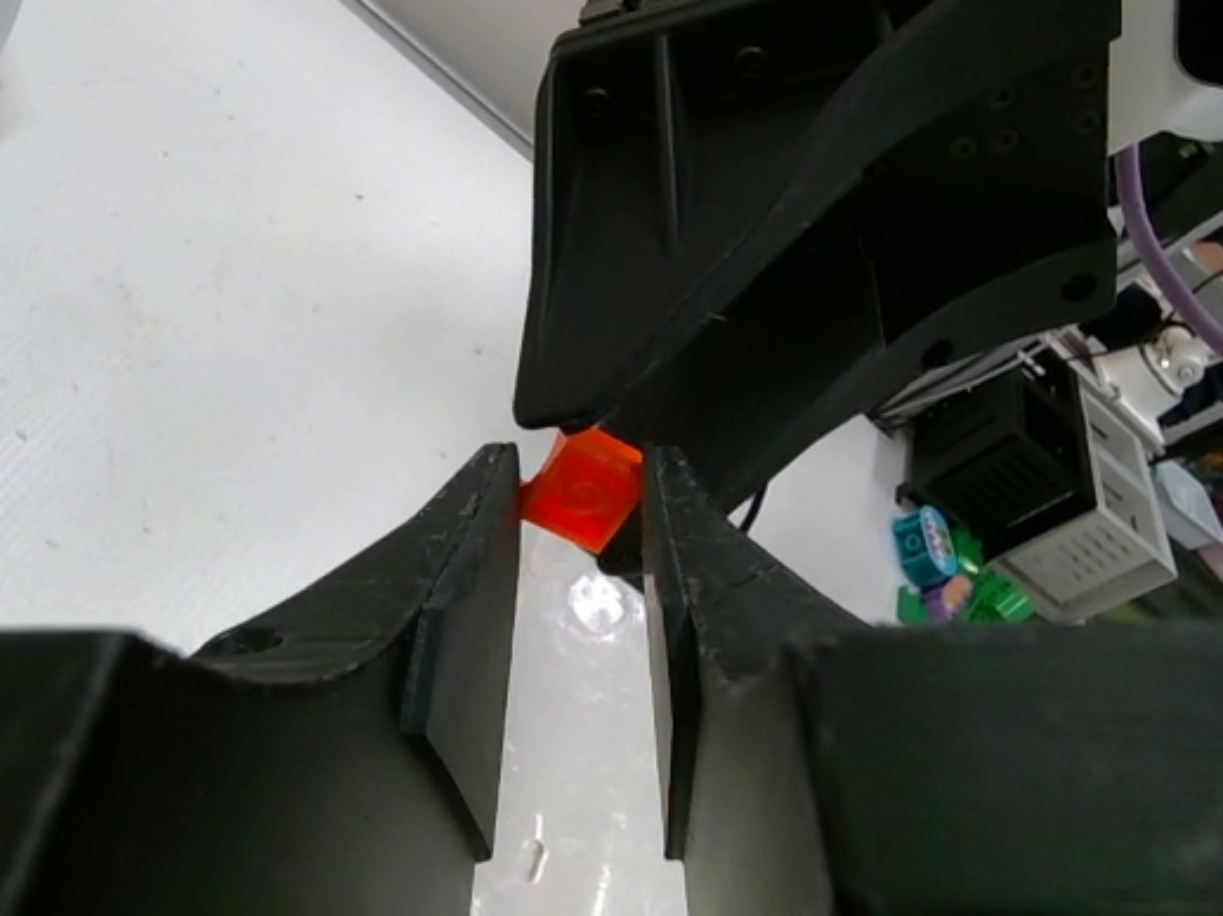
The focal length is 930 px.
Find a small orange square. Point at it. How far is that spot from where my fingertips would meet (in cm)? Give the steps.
Where the fingertips would meet: at (577, 463), depth ~ 14.9 cm
Small orange square: at (584, 496), depth ~ 14.7 cm
Forward = object depth - fingertip depth = 14.7 - 14.9 = -0.2 cm
Right of the fingertips ~ 0.1 cm
Down from the fingertips ~ 0.5 cm
Distance = sqrt(forward**2 + right**2 + down**2) = sqrt((-0.2)**2 + 0.1**2 + 0.5**2) = 0.5 cm
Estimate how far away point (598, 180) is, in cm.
17.1
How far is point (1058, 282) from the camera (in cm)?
18.7
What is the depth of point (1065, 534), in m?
0.82
